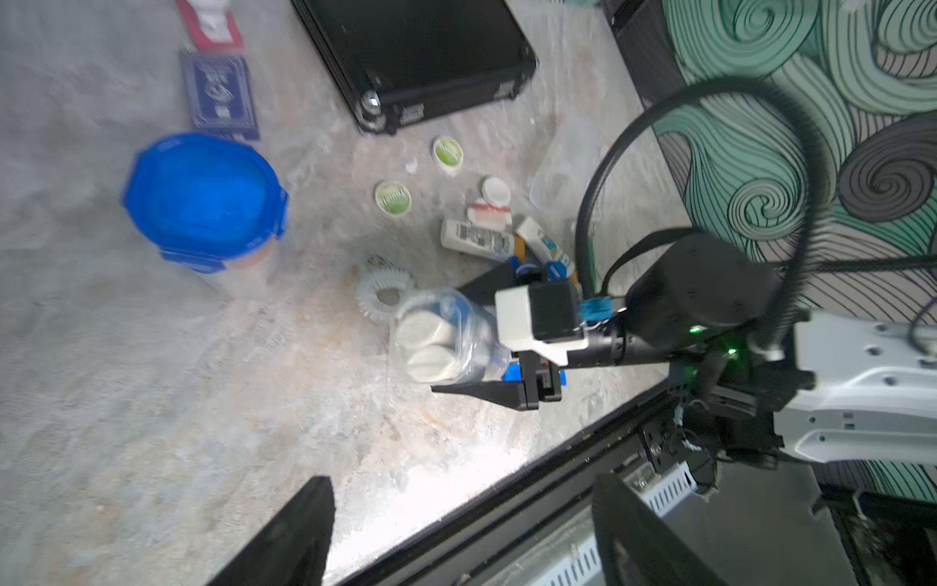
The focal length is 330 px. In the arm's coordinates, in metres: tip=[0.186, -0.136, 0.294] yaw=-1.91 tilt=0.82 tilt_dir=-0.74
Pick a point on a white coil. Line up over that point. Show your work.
White coil: pixel (382, 294)
Going straight down, the gripper lands at: (359, 421)
Error right in the image ~ 0.017 m
Error up in the image ~ 0.133 m
Image right, in the arm's axes = (cos(yaw), sin(yaw)) = (cos(-1.91), sin(-1.91)) = (-0.333, -0.943)
Image up, in the arm's axes = (-sin(yaw), cos(yaw)) = (0.943, -0.333)
Move = error right * image right + error up * image up = 0.017 * (-0.333, -0.943) + 0.133 * (0.943, -0.333) = (0.120, -0.060) m
Goal = tip + move = (0.186, -0.136) + (0.120, -0.060) = (0.306, -0.196) m
Length of the move = sqrt(0.120**2 + (-0.060)**2) = 0.134 m
Lined up before the move (within 0.02 m)? 0.134 >= 0.02, so no
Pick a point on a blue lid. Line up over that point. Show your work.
Blue lid: pixel (203, 197)
Going straight down, the gripper lands at: (359, 421)
Error right in the image ~ -0.126 m
Error up in the image ~ 0.143 m
Image right, in the arm's axes = (cos(yaw), sin(yaw)) = (cos(-1.91), sin(-1.91)) = (-0.333, -0.943)
Image up, in the arm's axes = (-sin(yaw), cos(yaw)) = (0.943, -0.333)
Move = error right * image right + error up * image up = -0.126 * (-0.333, -0.943) + 0.143 * (0.943, -0.333) = (0.177, 0.071) m
Goal = tip + move = (0.186, -0.136) + (0.177, 0.071) = (0.363, -0.065) m
Length of the move = sqrt(0.177**2 + 0.071**2) = 0.191 m
Lined up before the move (within 0.02 m)? 0.191 >= 0.02, so no
